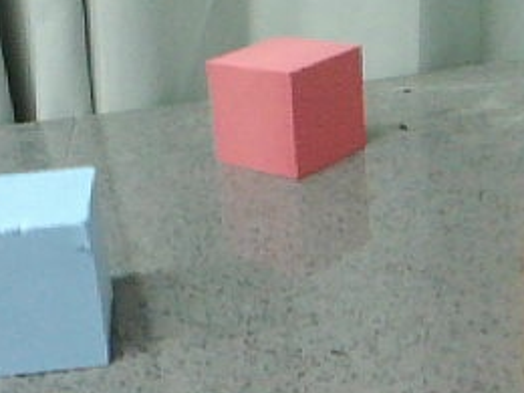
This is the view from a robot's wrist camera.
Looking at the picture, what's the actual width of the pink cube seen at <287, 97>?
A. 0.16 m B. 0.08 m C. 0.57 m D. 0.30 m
B. 0.08 m
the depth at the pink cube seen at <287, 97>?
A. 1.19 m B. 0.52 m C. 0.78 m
B. 0.52 m
